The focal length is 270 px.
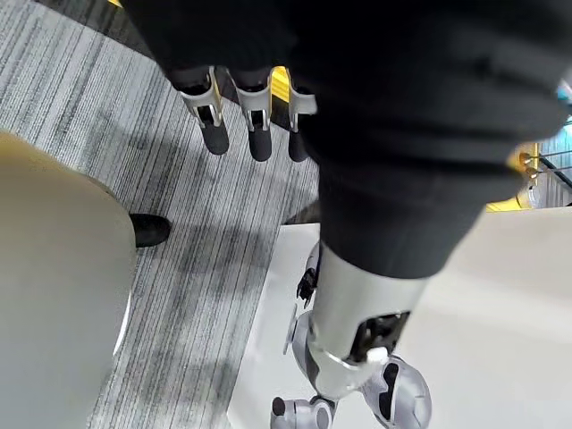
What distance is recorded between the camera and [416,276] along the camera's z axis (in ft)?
0.25

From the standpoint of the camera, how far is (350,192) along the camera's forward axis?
0.209 feet

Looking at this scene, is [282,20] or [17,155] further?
[17,155]

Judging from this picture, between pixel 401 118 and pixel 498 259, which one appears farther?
pixel 498 259

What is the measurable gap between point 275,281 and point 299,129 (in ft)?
1.84

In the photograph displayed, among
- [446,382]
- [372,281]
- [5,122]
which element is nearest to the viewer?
[372,281]

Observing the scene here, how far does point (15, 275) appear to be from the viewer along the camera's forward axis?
10.4 centimetres

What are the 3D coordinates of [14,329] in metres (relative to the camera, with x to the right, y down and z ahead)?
(-0.109, 0.042, 0.103)

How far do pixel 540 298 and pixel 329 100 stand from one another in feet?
0.93

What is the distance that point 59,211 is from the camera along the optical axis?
0.13 metres

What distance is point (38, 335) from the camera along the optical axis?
0.11 m

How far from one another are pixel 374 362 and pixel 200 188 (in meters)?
0.56

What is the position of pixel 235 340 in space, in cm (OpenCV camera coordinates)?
(-13.0, 26.8, 60.5)

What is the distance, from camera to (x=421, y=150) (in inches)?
2.06

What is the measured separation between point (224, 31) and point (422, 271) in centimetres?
7.9

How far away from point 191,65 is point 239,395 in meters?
0.64

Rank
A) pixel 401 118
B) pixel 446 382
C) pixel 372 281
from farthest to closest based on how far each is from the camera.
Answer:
pixel 446 382 > pixel 372 281 > pixel 401 118

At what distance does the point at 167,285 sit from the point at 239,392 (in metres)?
0.27

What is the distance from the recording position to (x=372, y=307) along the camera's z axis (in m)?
0.09

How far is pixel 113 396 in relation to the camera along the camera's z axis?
49.7 centimetres

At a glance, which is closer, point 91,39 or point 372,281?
point 372,281

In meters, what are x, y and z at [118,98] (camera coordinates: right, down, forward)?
(-0.348, -0.243, 0.537)

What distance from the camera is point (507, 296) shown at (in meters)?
0.25
